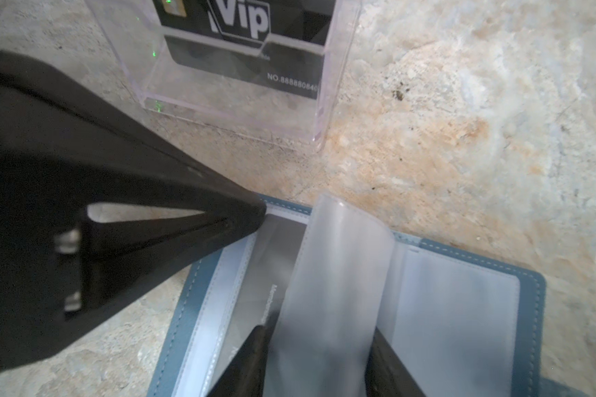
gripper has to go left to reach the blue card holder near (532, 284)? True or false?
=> false
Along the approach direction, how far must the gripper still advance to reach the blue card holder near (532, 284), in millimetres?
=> 16 millimetres
